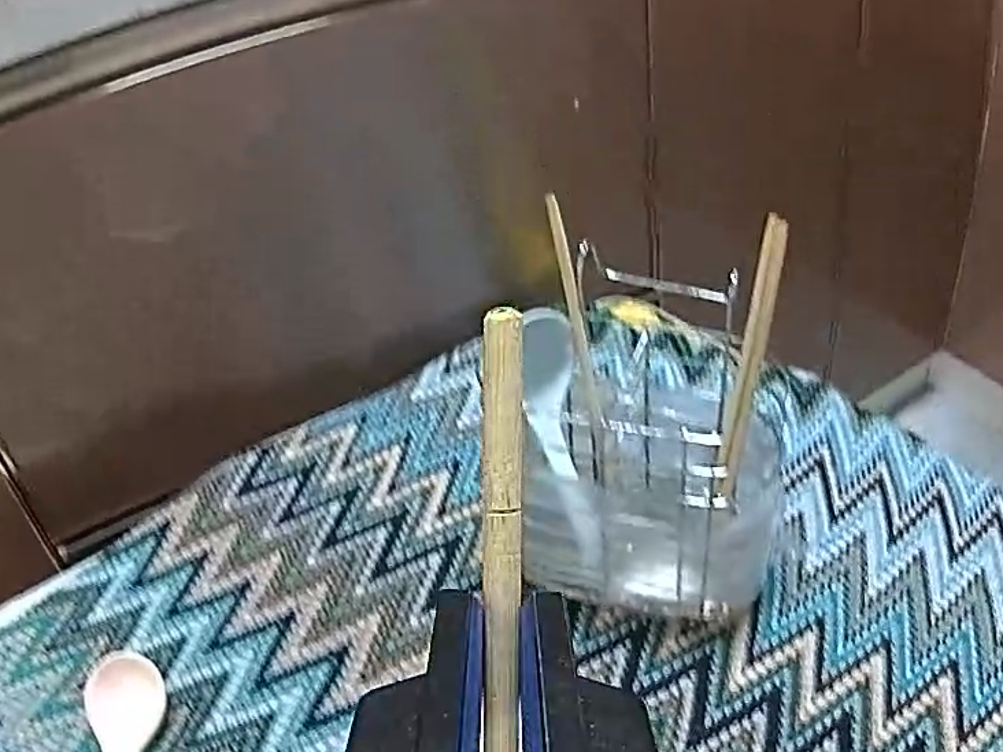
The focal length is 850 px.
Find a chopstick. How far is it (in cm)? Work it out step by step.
Position in the image: (780, 230)
Edges: (722, 492), (781, 218)
Size in pixels = √((781 - 722)² + (492 - 218)²) = 280 px
Physical size ≈ 12.6 cm
Depth = focal length · physical size / size in pixels = 850 · 12.6 / 280 = 38.2 cm
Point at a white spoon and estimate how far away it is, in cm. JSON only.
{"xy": [125, 695], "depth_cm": 39.8}
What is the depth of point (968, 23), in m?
0.849
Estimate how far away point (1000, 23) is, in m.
0.874
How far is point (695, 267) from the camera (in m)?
0.800
